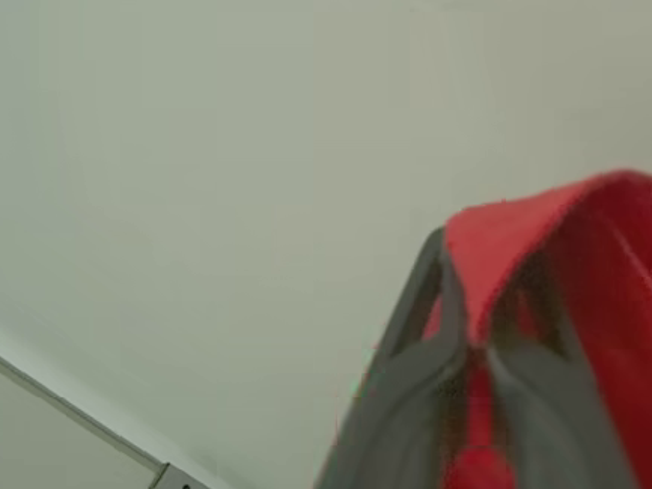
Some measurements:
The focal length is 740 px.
What depth would a depth sensor at the camera report for the spot at pixel column 166, row 361? Tell me briefly.

I'd say 983 millimeters.

Judging by depth only, is the spot at pixel column 119, row 107 nearer to the viewer than the spot at pixel column 80, row 476? Reply YES or NO.

YES

Roughly how much farther back than the spot at pixel column 339, row 273 is the spot at pixel column 181, row 400? Tell me briefly.

It's 294 millimeters deeper.

I want to know how far the spot at pixel column 181, row 400 is from the spot at pixel column 130, row 6. Tell me briefly.

Just about 573 millimeters.

